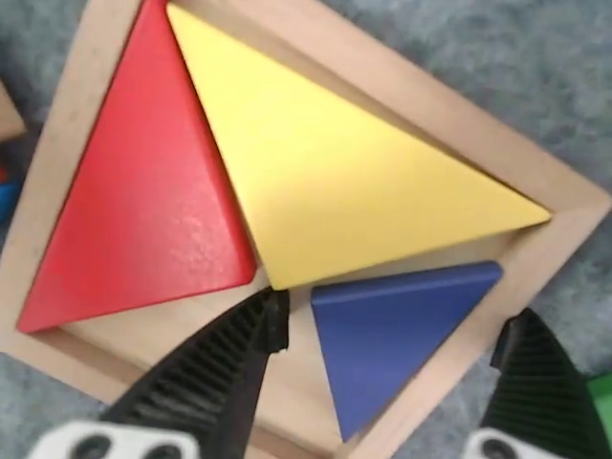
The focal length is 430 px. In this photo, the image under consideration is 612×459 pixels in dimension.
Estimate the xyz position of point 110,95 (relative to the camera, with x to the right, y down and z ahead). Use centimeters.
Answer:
(-4.7, -3.1, 9.8)

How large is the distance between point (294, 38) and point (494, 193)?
5.7cm

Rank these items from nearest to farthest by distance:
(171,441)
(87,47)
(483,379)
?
(171,441) → (87,47) → (483,379)

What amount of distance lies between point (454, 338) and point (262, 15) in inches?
3.61

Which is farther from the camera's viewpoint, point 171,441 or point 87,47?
point 87,47

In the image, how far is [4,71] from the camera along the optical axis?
10.5 cm

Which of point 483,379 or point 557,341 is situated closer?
point 557,341

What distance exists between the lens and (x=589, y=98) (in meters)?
0.099

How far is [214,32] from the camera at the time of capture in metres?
0.092

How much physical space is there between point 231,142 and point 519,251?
75mm

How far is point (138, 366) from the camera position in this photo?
13.1 cm

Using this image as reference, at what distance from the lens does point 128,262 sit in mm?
112

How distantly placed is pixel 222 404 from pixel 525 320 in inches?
3.01

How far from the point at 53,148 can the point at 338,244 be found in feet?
0.238

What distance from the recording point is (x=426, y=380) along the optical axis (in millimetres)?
120

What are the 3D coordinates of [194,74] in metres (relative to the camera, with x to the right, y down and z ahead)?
(-0.027, -0.034, 0.096)

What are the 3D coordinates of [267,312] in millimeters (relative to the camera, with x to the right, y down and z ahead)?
(-12, 21, 111)

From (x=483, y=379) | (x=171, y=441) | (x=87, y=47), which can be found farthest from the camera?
(x=483, y=379)

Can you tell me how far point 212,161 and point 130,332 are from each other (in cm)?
6.0

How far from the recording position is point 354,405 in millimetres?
127

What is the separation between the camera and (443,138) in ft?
0.319

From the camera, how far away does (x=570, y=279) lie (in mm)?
114
